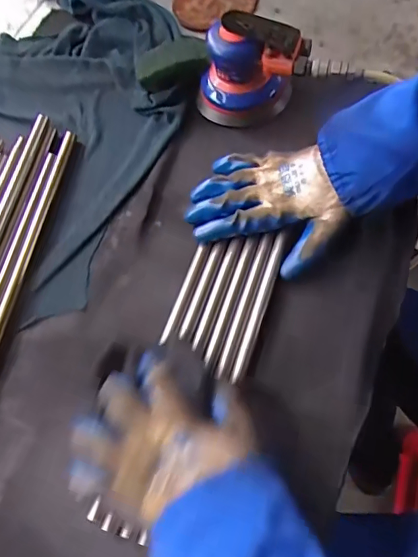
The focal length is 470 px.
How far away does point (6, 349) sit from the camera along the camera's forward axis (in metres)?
0.462

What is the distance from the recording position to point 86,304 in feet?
1.547

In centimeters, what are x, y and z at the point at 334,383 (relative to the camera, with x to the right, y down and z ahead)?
(10.9, 9.0, 40.4)

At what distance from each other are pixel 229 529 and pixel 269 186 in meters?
0.295

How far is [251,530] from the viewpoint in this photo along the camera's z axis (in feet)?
0.921

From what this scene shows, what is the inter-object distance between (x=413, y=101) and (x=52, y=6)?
1.915ft

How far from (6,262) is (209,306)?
22.0cm

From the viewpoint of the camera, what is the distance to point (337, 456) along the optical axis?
14.46 inches

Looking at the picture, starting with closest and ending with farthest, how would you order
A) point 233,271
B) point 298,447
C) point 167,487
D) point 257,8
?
point 167,487 → point 298,447 → point 233,271 → point 257,8

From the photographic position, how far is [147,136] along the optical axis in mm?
549

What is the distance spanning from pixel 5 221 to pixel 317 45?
17.57 inches

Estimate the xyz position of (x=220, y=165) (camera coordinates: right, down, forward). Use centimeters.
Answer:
(1.3, -12.1, 49.9)

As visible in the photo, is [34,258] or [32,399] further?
[34,258]

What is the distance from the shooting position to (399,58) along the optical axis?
22.48 inches

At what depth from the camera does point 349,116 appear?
1.350 feet

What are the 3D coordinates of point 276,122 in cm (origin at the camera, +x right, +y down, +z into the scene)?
(7.8, -17.9, 53.0)

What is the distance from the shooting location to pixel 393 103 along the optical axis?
1.220ft

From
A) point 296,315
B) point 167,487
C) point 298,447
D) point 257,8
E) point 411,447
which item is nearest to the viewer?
point 167,487

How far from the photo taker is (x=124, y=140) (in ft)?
1.817

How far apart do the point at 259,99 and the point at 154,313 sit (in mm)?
279

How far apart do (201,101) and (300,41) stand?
133mm

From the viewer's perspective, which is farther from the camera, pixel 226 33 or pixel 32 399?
pixel 226 33
